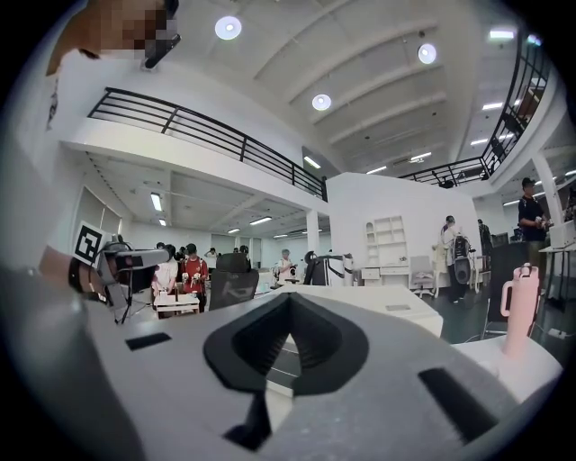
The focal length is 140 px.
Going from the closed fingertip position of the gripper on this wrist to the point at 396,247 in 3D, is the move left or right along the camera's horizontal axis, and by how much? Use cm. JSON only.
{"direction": "right", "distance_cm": 265.8}

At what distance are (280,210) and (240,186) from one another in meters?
2.173

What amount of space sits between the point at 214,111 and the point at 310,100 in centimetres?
332.1

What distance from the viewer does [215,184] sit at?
2.659 m

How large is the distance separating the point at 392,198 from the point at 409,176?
7.259ft

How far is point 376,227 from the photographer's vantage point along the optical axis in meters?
3.187

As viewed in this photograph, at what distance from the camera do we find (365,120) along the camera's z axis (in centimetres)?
404.9

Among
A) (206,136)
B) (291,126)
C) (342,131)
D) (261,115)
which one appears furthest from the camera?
(342,131)

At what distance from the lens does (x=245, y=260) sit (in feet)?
3.724

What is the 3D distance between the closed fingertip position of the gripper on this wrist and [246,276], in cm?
113.1

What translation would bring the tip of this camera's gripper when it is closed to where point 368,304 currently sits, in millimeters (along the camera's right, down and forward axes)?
(191, 129, 151)

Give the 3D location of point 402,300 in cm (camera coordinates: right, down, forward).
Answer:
(26.3, 17.2, 23.2)

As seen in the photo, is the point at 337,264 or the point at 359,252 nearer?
the point at 337,264

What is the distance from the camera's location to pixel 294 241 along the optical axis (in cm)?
695.0

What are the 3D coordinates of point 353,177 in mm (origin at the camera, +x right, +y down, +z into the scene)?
(2021, -1471, 3844)

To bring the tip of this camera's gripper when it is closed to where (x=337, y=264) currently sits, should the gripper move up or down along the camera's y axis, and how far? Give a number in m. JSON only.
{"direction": "down", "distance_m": 0.799}

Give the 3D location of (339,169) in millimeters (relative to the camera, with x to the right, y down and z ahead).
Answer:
(2416, -2594, 5851)

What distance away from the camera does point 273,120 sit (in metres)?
3.457

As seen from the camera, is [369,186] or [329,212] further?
[329,212]

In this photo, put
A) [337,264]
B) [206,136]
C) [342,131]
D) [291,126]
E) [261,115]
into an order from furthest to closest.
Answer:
[342,131]
[291,126]
[261,115]
[337,264]
[206,136]

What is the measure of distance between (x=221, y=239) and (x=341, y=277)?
535.6 cm

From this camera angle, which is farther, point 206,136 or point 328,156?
point 328,156

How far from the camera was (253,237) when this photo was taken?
643.7 centimetres

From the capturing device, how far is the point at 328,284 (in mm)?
2691

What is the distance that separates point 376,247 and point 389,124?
4.881 m

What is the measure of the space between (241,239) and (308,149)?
492.3 centimetres

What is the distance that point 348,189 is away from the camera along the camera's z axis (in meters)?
3.929
